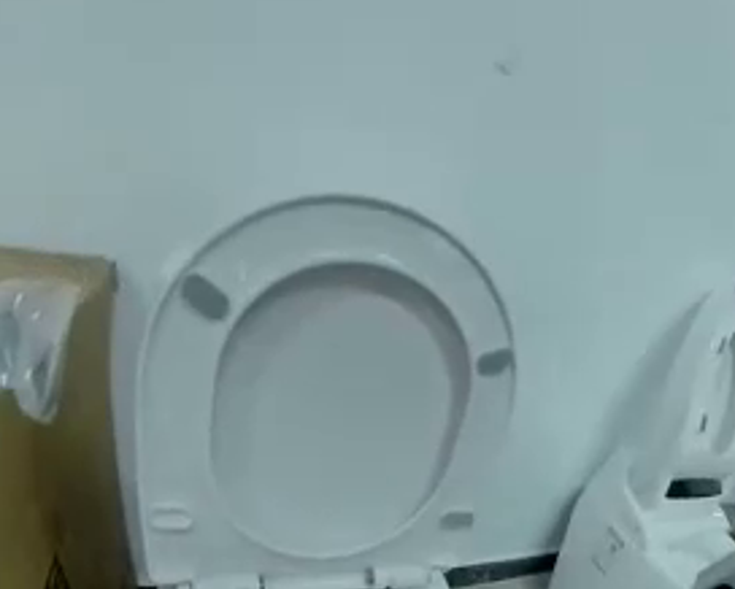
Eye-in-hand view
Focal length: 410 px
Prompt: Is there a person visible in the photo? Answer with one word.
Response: No

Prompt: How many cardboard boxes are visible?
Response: One.

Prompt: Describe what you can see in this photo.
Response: A white toilet seat and its lid are standing upright against a pale, slightly bluish wall. On the left is a brown cardboard box with some clear plastic on it. On the right is part of a white plastic object with dark openings.

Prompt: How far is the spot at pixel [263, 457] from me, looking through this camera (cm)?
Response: The estimated depth of the spot at pixel [263, 457] from the camera is 39.3cm.

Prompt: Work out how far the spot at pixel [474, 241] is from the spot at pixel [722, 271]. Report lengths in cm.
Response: Measured in 3D, the distance from the spot at pixel [474, 241] to the spot at pixel [722, 271] is 64.1cm.

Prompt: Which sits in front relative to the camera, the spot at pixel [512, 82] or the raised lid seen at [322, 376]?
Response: The nearer to the camera, of the spot at pixel [512, 82] and the raised lid seen at [322, 376], is the raised lid seen at [322, 376].

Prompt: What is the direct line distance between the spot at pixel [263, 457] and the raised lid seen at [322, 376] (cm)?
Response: The segment joining the spot at pixel [263, 457] and the raised lid seen at [322, 376] has a length of 9.7cm.

